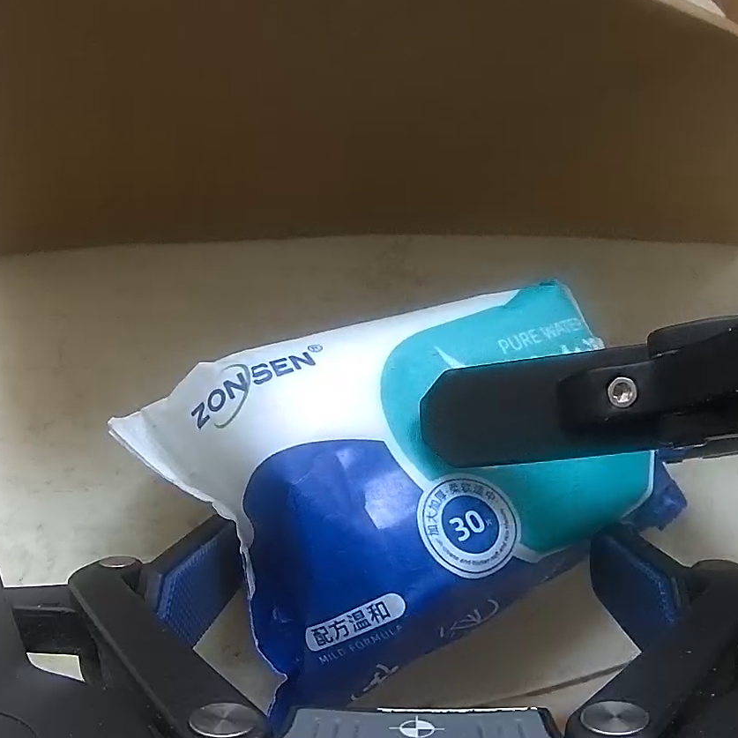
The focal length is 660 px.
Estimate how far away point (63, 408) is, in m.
0.159
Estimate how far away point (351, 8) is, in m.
0.129
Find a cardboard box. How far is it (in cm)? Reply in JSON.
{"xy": [410, 21], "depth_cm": 13.7}
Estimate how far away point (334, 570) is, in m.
0.117
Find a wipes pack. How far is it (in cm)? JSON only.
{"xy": [376, 555], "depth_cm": 11.8}
